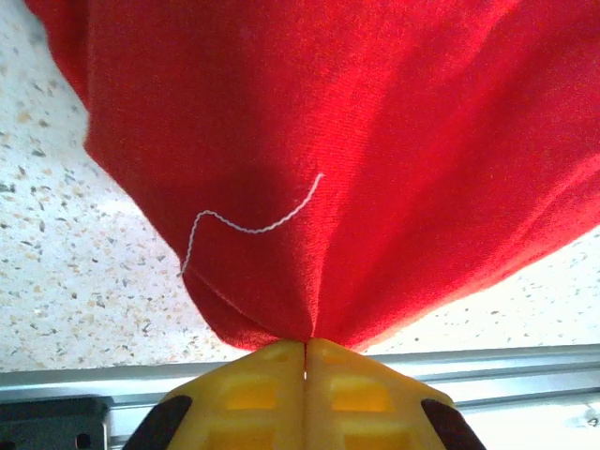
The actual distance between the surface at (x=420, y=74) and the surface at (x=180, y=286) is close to 13.4 centimeters.
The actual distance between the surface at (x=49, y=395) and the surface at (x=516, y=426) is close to 32.9 centimeters.
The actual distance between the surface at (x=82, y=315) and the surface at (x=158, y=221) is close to 6.5 centimeters.
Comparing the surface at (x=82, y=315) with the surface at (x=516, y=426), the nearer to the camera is the surface at (x=82, y=315).
